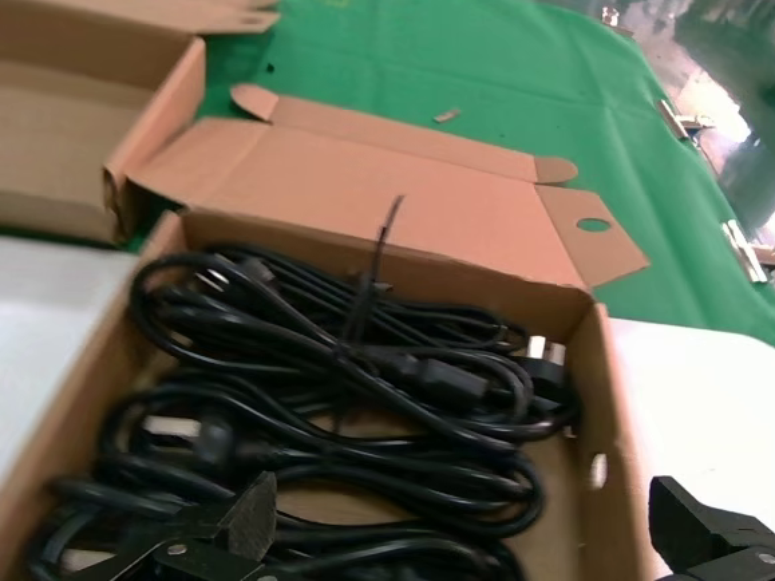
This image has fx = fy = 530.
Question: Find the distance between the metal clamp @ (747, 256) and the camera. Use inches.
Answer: Approx. 18.9 inches.

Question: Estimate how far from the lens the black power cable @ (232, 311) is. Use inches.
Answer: Approx. 9.4 inches.

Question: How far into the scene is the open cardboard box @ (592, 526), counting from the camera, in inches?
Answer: Approx. 10.2 inches.

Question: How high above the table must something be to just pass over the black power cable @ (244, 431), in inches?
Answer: Approx. 1.5 inches.

